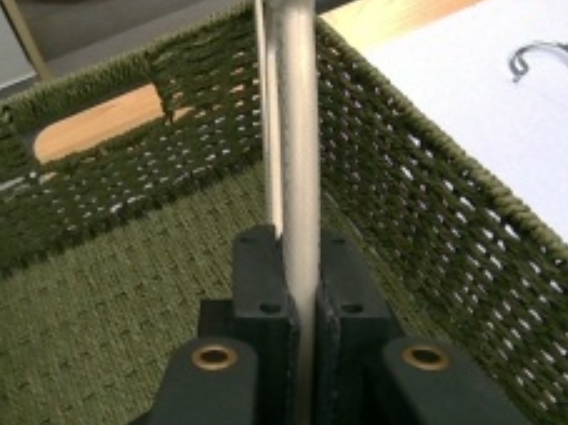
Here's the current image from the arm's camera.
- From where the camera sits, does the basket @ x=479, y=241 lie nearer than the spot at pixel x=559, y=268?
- No.
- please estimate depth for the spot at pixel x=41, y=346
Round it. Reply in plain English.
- The range from the camera to the spot at pixel x=41, y=346 is 31 centimeters.
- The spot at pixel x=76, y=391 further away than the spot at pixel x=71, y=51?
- No.
